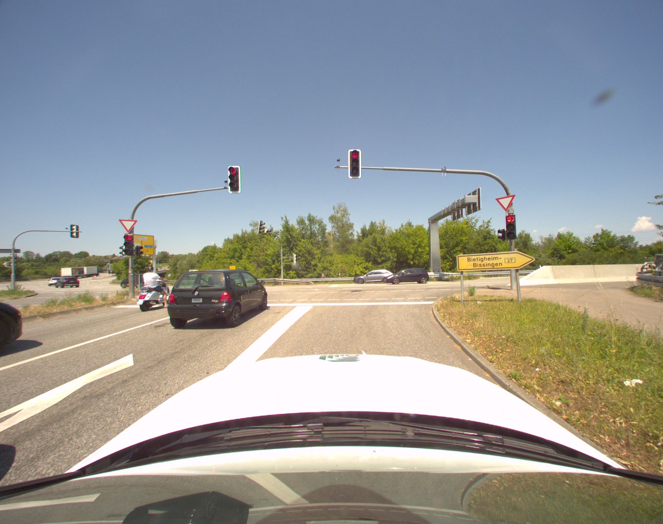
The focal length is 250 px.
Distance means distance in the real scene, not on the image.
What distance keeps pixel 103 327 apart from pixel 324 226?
34357mm

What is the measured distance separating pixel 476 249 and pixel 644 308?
109 ft

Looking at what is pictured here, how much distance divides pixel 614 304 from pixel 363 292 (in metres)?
9.20

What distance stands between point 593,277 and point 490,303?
15.2 metres

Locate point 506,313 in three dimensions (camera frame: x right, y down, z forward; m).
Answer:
(3.99, 1.21, 5.82)

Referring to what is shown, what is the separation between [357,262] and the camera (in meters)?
35.0

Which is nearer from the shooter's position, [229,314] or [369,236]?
[229,314]

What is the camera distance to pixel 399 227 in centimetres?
3445

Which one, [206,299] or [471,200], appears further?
[471,200]

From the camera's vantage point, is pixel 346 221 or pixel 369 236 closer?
pixel 369 236

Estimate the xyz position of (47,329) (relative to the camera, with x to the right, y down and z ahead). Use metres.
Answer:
(-7.20, 1.69, 6.19)

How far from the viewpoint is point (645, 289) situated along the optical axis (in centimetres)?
768

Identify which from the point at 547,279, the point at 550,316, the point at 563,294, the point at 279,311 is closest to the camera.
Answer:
the point at 550,316

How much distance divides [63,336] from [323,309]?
6266 millimetres

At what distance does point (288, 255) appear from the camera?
3691 centimetres

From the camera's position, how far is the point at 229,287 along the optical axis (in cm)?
599

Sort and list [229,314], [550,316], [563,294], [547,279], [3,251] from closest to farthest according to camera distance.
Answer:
[550,316]
[229,314]
[563,294]
[547,279]
[3,251]

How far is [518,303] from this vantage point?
22.1ft

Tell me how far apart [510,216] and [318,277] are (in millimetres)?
26876

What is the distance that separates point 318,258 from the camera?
120ft

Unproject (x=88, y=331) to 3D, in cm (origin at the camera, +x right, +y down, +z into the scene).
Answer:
(-583, 166, 584)

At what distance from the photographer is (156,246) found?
148ft

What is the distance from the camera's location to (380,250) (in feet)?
111
